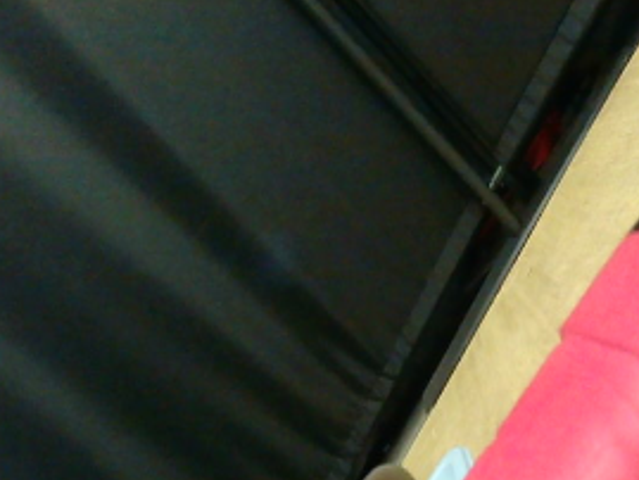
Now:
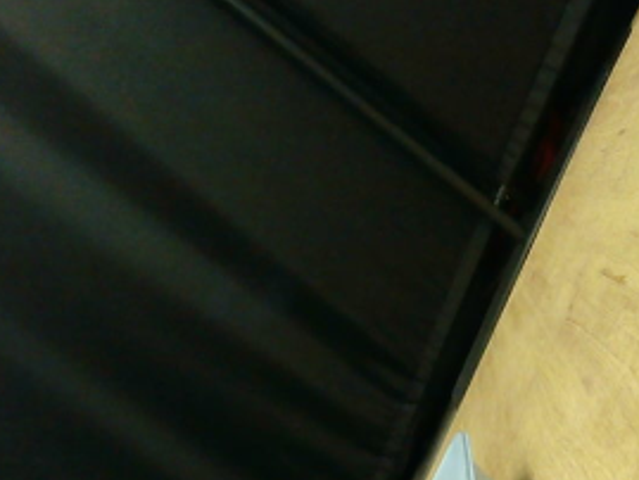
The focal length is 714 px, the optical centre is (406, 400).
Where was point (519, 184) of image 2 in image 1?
[517, 170]
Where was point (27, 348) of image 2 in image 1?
out of view
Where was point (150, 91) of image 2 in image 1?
[104, 12]
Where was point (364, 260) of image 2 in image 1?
[337, 237]
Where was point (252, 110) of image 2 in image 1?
[224, 49]
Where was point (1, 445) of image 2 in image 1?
out of view
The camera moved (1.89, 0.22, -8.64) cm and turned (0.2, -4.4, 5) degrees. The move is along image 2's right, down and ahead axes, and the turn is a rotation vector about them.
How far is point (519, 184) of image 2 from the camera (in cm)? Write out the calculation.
Same point in image 1: (517, 170)
Lens distortion: small
Without the rotation = (517, 170) rotated by (-0.2, 4.4, -5) degrees = (553, 158)
Disparity in x = 553 - 519 = 34 px
Pixels from centre = 553 - 406 = 147 px
Depth = (focal length · move right - pixels from centre · move ahead) / disparity = (714 · 1.89 - 147 · (-8.64)) / 34 = (1349.46 - (-1270.08)) / 34 = 2619.54 / 34 = 77.0 cm
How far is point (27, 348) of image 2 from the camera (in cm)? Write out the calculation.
Same point in image 1: out of view, so can't triangulate
Depth by eye ≈ 74.4 cm
